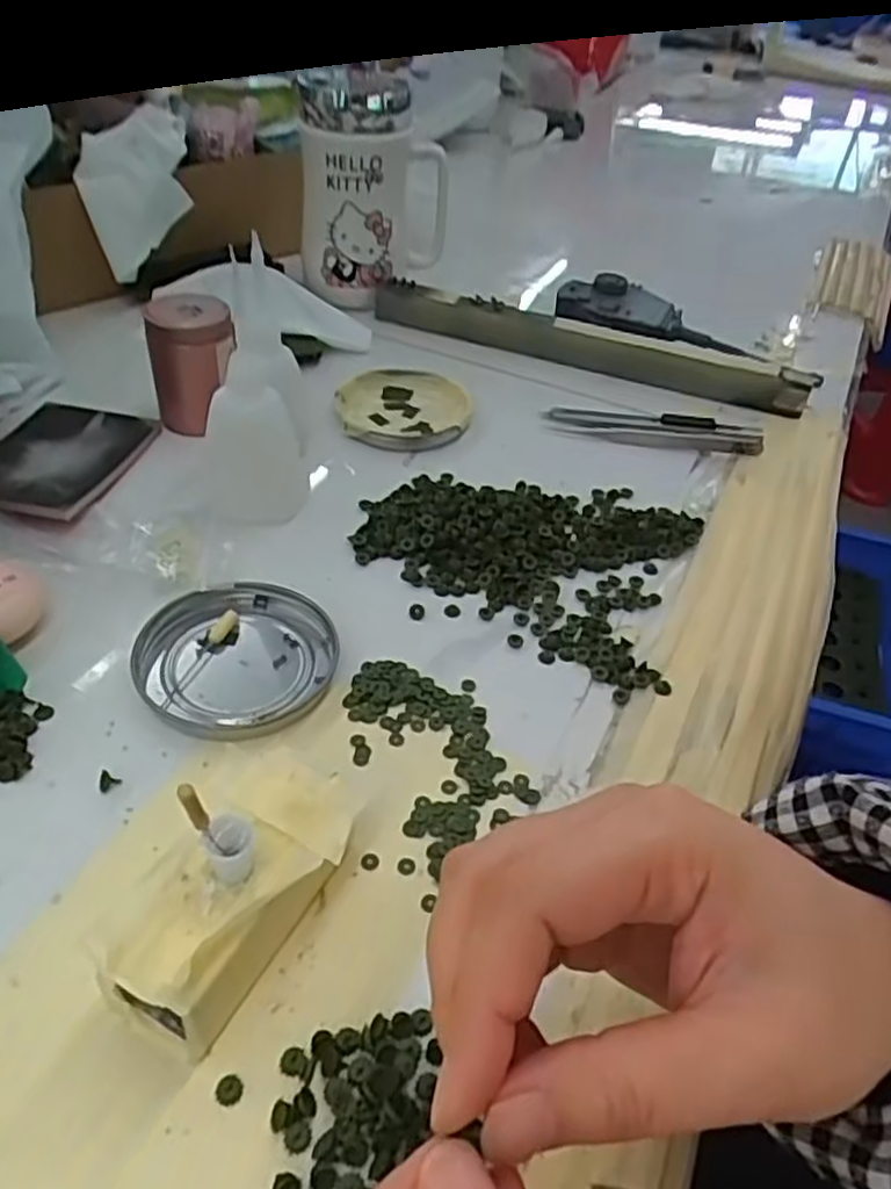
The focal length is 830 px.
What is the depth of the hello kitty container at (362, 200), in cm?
57.1
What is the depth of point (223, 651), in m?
0.332
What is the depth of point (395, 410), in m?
0.490
